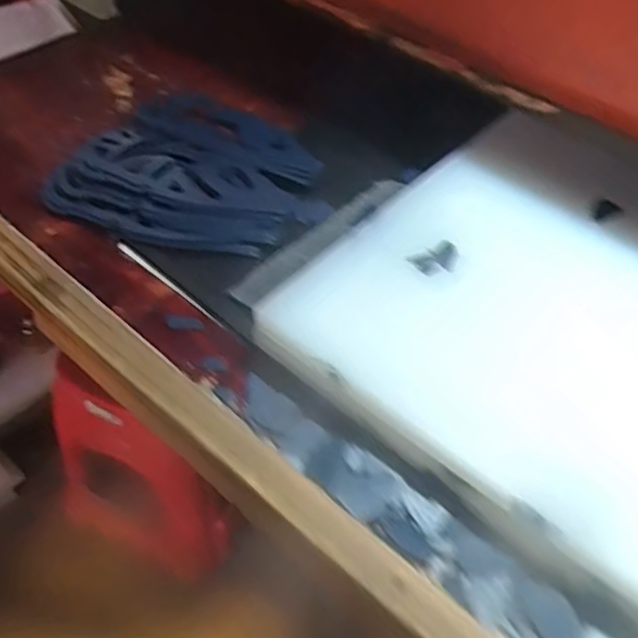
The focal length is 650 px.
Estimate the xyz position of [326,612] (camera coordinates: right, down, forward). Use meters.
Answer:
(0.014, 0.569, 1.261)

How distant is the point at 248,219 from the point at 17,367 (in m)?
0.801

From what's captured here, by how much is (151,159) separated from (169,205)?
8.4cm

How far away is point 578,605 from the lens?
432 millimetres

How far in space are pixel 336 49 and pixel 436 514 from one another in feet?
2.349

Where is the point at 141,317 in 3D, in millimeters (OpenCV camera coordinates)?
(-158, -2, 580)

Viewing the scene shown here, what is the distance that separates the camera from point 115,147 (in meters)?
0.684

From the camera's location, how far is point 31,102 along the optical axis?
719 mm

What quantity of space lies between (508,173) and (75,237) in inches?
17.37

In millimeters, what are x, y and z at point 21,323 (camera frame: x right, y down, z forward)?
(-567, 9, 1246)

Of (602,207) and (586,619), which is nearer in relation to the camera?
(586,619)

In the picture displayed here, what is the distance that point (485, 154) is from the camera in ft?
2.265

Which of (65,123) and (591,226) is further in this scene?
(65,123)

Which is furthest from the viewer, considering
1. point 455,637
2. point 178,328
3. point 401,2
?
point 401,2

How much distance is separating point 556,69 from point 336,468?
0.438m

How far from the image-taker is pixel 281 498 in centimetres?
47.0

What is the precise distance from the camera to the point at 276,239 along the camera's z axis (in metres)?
0.639

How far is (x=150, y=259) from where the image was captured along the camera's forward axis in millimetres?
634

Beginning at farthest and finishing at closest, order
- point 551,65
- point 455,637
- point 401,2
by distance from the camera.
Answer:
point 401,2 → point 551,65 → point 455,637

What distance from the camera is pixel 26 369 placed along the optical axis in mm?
1237

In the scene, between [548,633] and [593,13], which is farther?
[593,13]

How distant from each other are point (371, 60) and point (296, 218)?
44.9 cm

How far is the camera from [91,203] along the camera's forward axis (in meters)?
0.649
